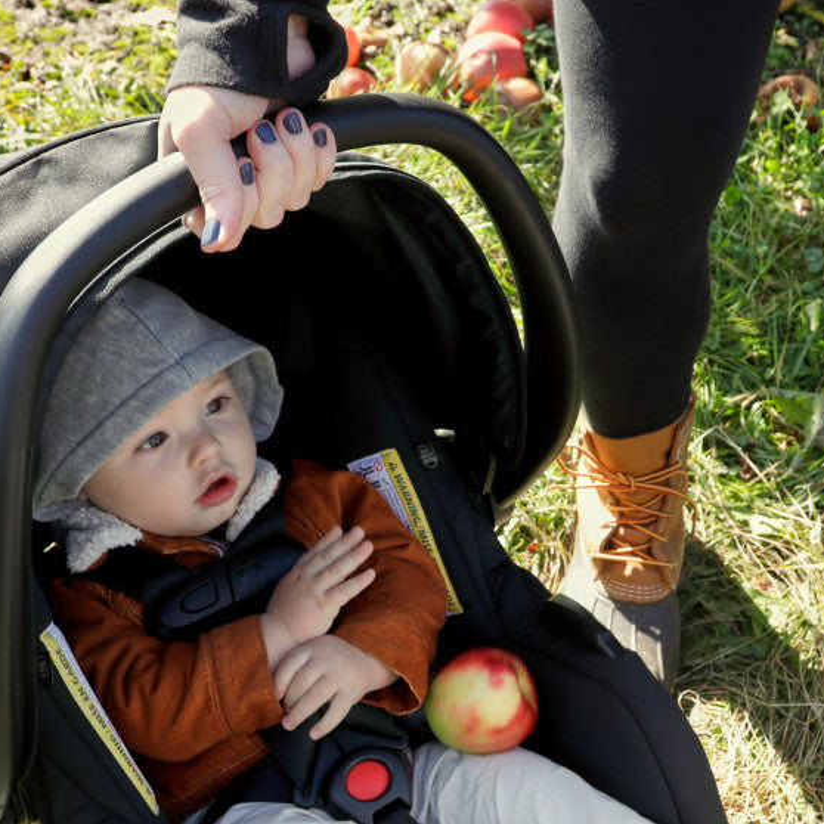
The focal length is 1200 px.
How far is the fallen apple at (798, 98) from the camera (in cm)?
319.7
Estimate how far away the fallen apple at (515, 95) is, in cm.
320.5
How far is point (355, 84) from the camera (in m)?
3.148
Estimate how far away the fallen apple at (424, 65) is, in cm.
323.0
